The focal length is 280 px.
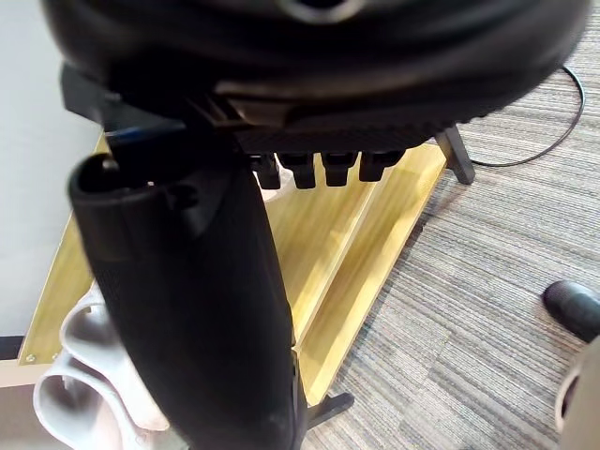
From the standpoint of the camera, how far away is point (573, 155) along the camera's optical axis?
47.4 cm

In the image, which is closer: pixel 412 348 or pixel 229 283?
pixel 229 283

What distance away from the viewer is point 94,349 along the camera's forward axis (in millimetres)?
297

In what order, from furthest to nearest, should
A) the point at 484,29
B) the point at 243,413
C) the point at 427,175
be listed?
1. the point at 427,175
2. the point at 243,413
3. the point at 484,29

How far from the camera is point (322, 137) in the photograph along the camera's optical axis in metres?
0.061

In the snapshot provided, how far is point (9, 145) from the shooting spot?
283 mm

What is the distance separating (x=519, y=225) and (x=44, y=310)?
0.733 m

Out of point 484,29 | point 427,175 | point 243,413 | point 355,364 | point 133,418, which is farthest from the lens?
point 355,364

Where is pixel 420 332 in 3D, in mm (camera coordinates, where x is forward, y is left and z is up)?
(558, -226, -204)

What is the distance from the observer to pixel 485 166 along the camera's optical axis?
1.809 ft

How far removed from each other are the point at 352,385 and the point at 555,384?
35.4 cm

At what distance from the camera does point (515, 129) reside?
1.745ft

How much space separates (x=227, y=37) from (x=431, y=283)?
23.63 inches

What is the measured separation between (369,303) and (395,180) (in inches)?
9.29

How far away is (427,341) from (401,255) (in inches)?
6.88

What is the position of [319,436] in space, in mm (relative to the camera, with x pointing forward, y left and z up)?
(634, -30, -466)

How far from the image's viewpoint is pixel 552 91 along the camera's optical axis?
0.507 meters

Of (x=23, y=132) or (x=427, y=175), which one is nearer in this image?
(x=23, y=132)

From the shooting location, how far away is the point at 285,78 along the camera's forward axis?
45mm

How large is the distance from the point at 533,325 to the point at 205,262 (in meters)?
0.591

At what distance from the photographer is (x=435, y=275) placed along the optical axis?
56.3 centimetres

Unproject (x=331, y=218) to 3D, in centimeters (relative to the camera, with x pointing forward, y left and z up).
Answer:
(38.6, -3.5, 1.4)

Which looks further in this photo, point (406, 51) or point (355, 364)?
point (355, 364)
